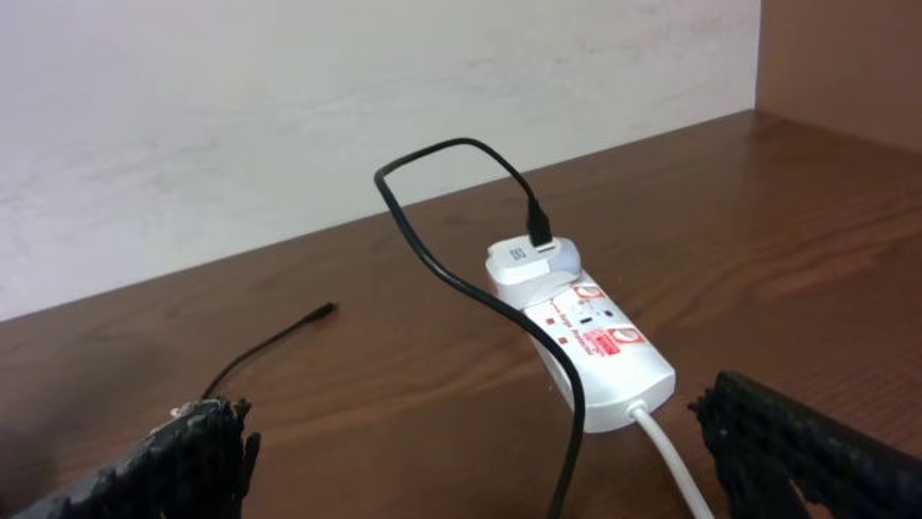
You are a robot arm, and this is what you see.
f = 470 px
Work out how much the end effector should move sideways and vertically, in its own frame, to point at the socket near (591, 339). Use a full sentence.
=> The sideways and vertical offset from the gripper's axis to the socket near (591, 339) is 8.7cm right and 10.4cm down.
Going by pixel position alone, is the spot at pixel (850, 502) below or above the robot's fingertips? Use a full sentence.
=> In the picture, the spot at pixel (850, 502) is below the robot's fingertips.
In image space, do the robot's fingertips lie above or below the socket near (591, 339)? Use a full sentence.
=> In the 2D image, the robot's fingertips are below the socket near (591, 339).
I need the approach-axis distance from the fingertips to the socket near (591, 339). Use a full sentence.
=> Only counting the approach direction, the socket near (591, 339) is forward of the fingertip plane by 18.4cm.
